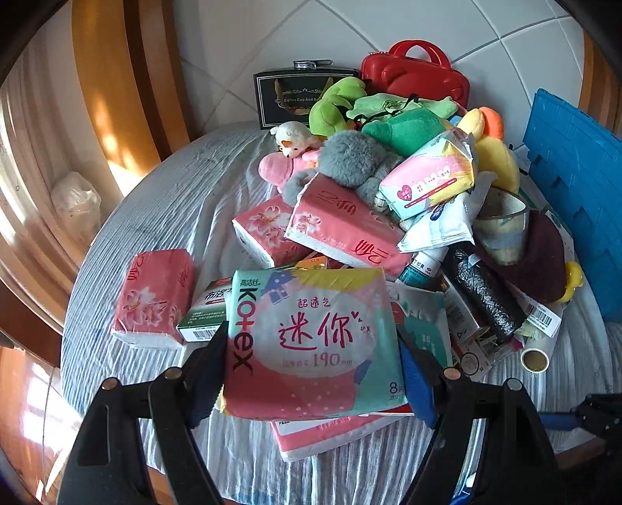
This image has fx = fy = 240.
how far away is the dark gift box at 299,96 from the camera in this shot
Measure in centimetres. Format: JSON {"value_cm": 52}
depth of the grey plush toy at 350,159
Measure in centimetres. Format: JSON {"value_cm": 21}
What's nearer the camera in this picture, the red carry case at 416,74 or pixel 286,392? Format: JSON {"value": "pixel 286,392"}
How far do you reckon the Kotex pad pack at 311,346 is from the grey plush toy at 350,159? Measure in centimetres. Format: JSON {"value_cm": 18}
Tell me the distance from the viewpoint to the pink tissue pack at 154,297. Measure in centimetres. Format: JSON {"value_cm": 21}
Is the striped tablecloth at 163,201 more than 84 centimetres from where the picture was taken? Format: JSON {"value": false}
